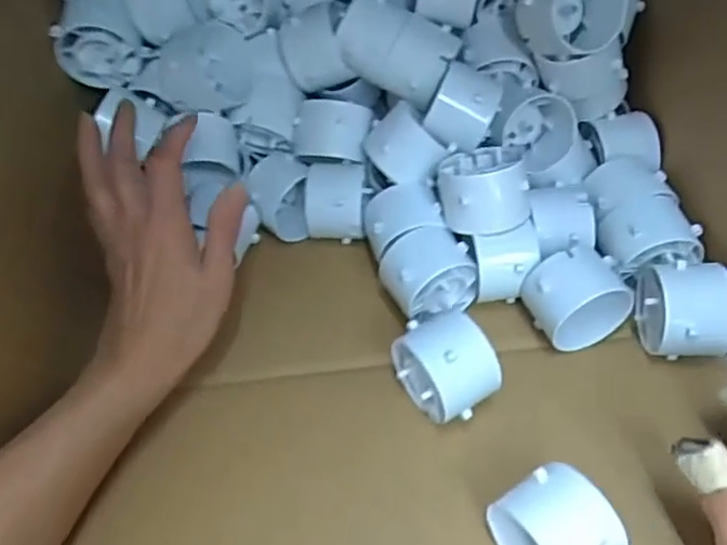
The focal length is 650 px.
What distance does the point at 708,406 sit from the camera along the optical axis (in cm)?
34.7

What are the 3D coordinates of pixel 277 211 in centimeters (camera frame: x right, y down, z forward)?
(-5.5, -3.9, 42.1)

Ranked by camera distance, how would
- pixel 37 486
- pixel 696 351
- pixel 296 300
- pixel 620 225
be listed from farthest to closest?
pixel 296 300 > pixel 620 225 > pixel 696 351 > pixel 37 486

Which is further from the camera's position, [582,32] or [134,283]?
[582,32]

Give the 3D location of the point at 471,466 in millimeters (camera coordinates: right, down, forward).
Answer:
(55, 98, 332)

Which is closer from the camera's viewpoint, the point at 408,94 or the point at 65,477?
the point at 65,477

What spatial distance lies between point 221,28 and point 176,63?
36 millimetres

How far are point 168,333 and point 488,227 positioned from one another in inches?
7.19

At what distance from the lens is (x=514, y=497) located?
0.279 m

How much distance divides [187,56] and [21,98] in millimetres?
100

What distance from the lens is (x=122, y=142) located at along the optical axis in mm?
361

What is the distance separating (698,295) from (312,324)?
0.226 metres

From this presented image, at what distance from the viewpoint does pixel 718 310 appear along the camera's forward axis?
0.333m

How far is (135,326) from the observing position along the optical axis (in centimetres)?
34.3

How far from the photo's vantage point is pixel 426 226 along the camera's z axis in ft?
1.258

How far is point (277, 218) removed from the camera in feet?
1.390

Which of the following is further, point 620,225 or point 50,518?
point 620,225

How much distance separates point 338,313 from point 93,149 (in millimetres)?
180

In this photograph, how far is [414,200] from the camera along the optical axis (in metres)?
0.395

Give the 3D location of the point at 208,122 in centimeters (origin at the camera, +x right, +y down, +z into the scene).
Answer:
(-9.5, -9.2, 40.1)

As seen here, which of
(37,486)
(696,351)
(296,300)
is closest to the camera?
(37,486)

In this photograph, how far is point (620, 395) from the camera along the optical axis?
1.170ft

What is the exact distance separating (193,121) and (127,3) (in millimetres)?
107
